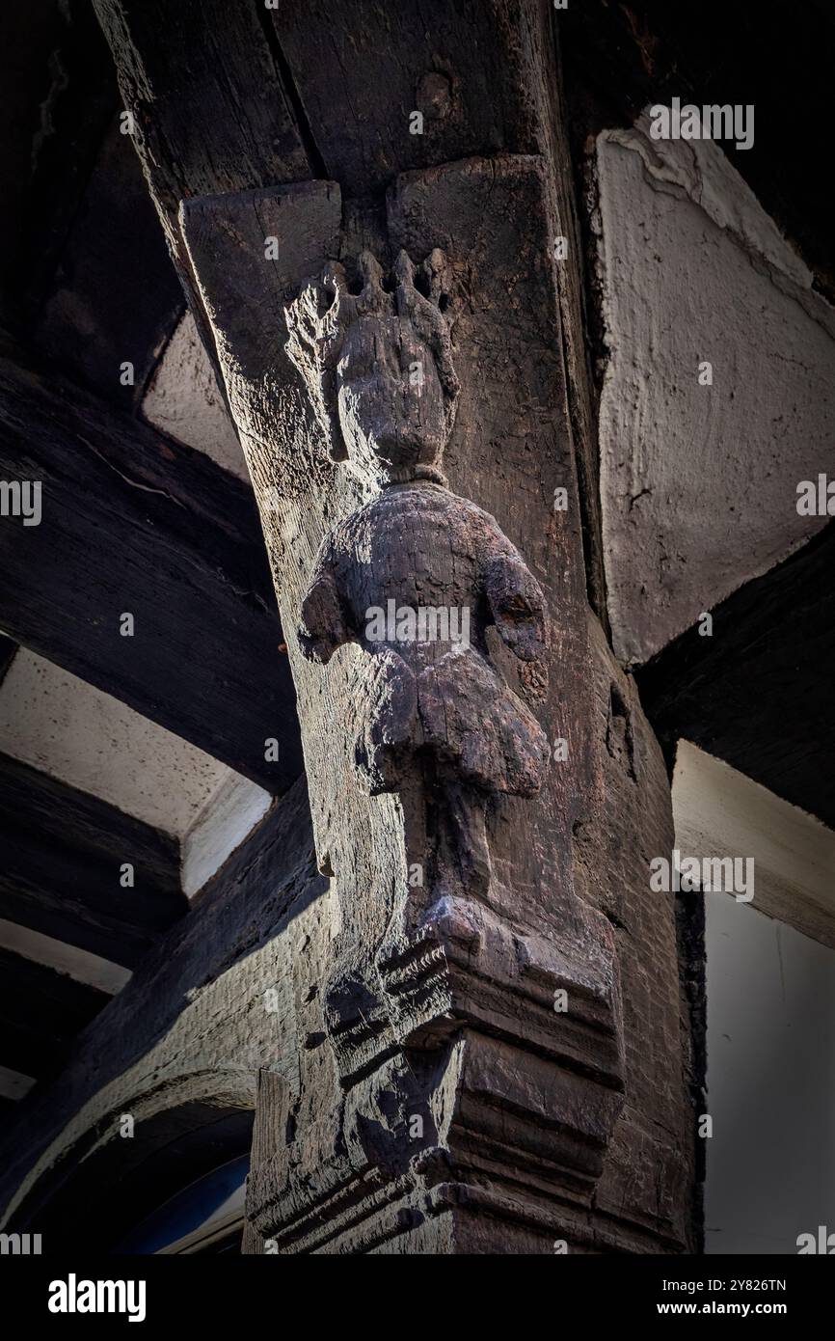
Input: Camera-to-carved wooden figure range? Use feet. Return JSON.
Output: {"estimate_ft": 5.1}
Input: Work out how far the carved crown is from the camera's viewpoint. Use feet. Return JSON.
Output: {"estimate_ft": 5.5}
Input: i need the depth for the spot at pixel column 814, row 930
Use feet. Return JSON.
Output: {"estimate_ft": 7.2}
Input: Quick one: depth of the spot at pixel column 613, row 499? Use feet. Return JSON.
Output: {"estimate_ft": 6.3}
